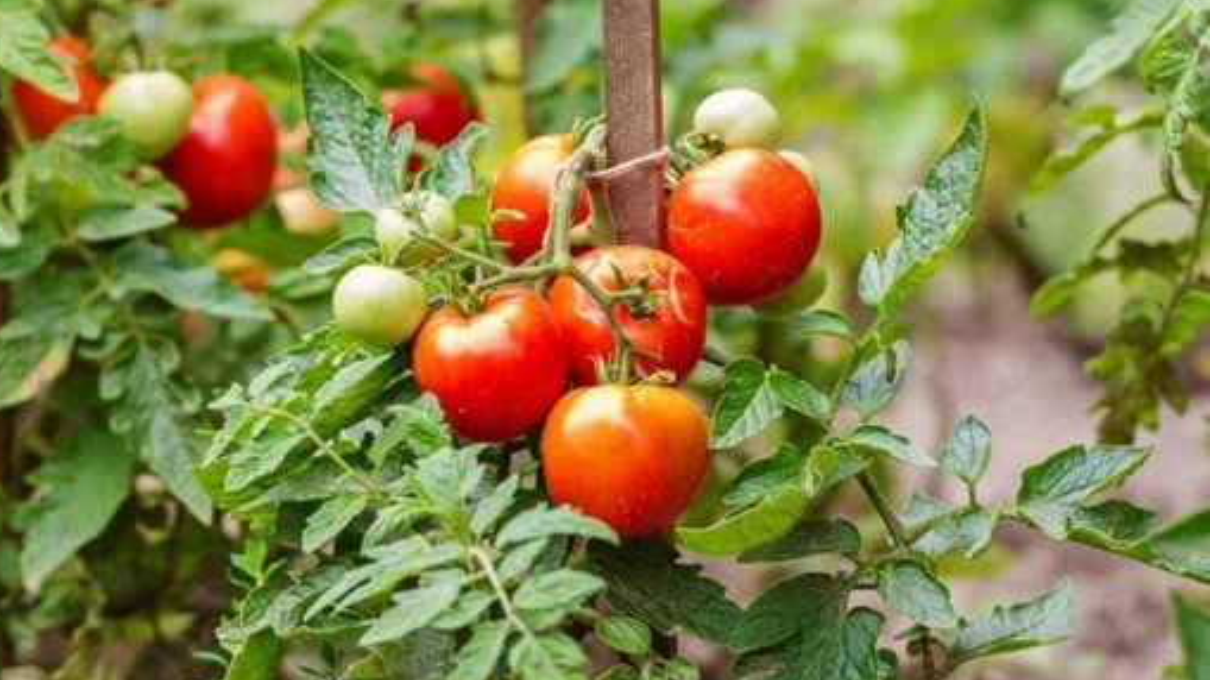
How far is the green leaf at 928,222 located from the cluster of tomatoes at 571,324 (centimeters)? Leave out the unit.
14.5
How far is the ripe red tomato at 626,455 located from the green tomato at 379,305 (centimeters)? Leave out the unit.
11.0
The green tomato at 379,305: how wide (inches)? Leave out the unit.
1.4
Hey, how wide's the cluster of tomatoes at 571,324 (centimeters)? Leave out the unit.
16.9
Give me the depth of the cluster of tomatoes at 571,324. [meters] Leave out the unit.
1.101
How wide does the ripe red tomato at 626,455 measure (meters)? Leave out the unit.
0.062
